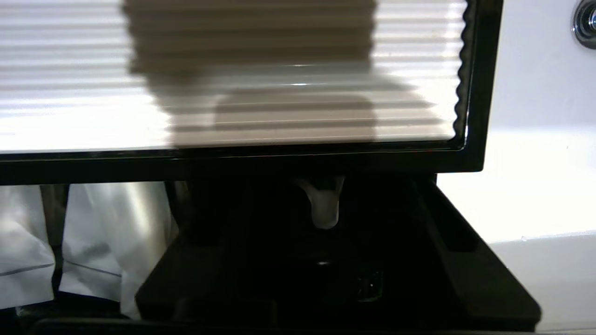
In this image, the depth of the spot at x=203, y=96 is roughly 3.5 inches.
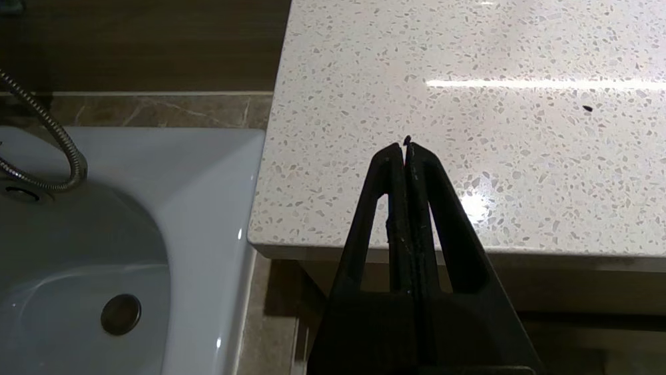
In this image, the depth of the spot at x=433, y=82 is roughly 12.2 inches.
